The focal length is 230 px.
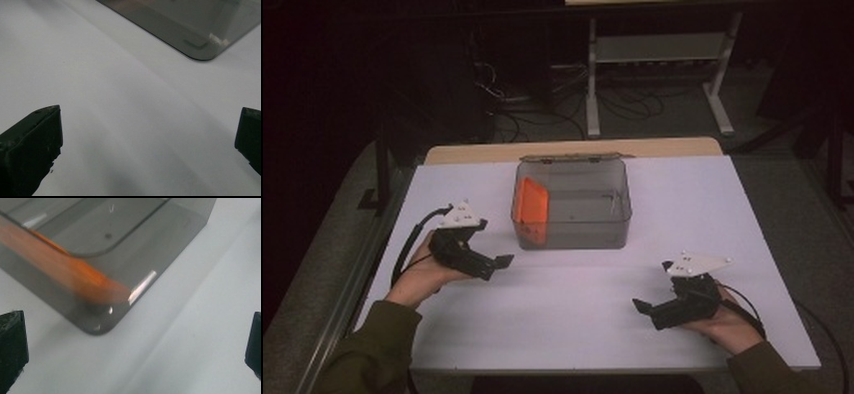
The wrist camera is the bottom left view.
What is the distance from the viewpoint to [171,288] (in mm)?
240

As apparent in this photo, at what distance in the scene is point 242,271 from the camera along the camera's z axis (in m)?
0.259

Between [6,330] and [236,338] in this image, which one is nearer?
[6,330]

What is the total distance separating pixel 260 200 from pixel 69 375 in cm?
34.9

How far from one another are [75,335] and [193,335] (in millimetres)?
109

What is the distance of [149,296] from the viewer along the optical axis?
23.2 centimetres

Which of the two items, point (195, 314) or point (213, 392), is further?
point (195, 314)

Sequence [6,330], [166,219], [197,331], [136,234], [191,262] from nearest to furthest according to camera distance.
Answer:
[6,330]
[136,234]
[166,219]
[197,331]
[191,262]

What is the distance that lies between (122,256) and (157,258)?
7.0cm

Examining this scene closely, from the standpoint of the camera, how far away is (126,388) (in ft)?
0.590

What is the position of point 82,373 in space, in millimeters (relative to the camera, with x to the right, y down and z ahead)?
(-40, 65, 184)

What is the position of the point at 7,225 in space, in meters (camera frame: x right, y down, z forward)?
(-0.081, -0.046, 0.145)

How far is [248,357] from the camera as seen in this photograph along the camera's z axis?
0.089 metres

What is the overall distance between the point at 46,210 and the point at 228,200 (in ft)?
0.844

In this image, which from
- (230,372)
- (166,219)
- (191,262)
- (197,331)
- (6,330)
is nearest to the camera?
(6,330)

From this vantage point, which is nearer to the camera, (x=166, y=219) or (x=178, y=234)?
(x=166, y=219)

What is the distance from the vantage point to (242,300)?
0.236 meters

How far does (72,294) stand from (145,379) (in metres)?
0.091

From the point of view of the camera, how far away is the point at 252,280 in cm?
25.3

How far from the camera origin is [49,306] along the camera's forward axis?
0.218m

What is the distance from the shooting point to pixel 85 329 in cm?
20.5

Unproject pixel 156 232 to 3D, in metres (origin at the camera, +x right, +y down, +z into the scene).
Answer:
(0.018, -0.045, 0.166)

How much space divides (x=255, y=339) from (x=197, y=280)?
0.551ft
